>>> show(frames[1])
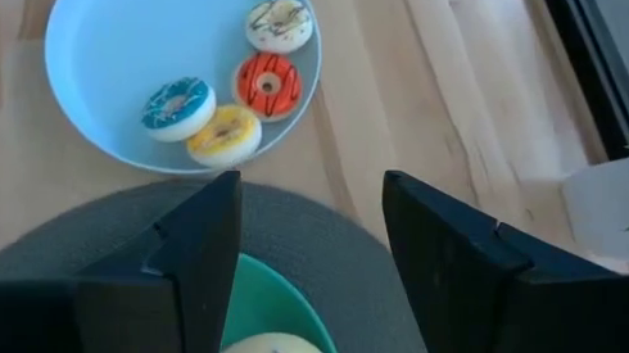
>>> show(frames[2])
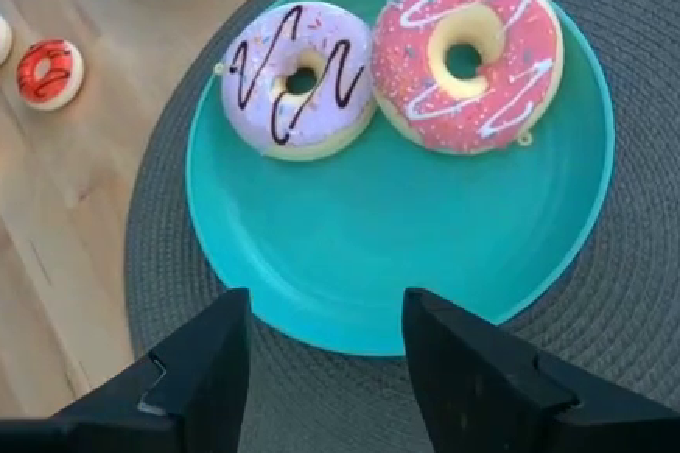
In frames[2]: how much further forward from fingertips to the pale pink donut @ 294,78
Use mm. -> 188 mm.
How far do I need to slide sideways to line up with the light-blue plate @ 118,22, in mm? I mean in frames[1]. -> 130 mm to the left.
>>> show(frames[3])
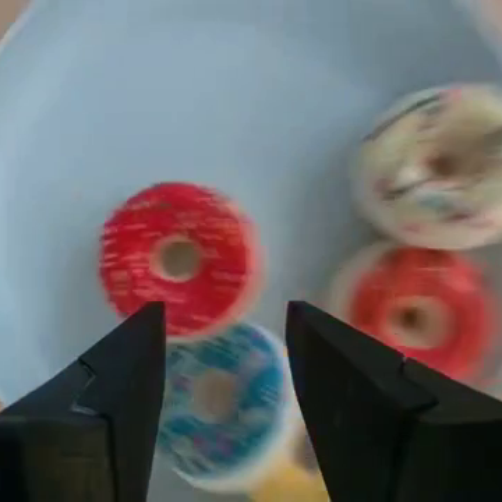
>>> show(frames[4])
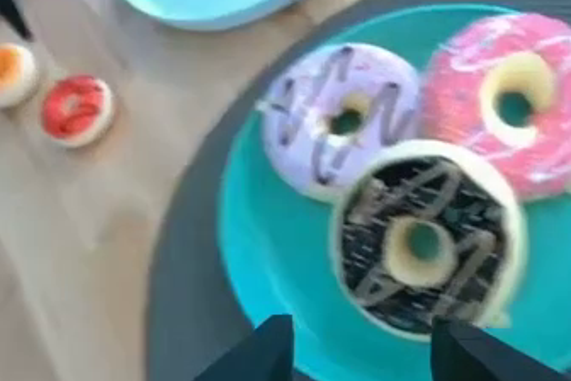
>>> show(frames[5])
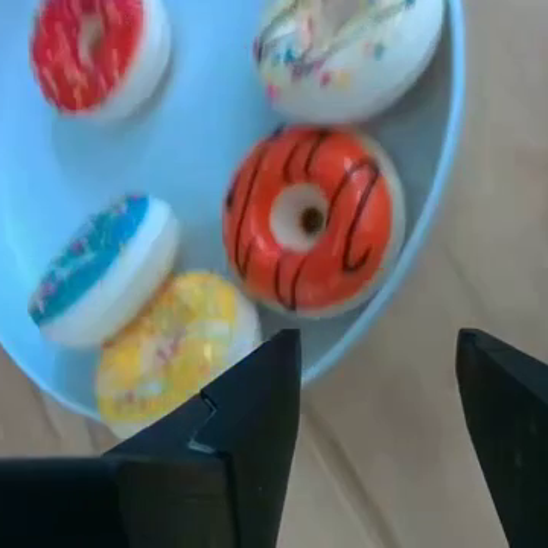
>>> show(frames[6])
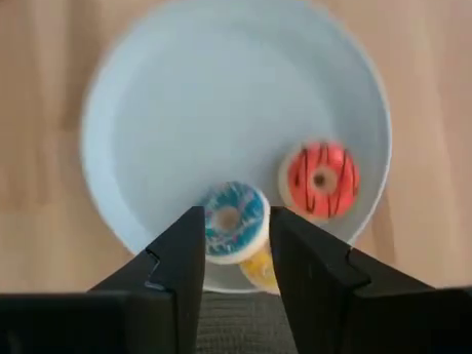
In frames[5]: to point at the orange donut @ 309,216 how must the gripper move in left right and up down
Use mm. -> 19 mm to the left, 24 mm up.
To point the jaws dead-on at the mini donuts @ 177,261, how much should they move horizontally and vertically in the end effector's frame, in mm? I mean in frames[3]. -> 15 mm to the left, 4 mm up.
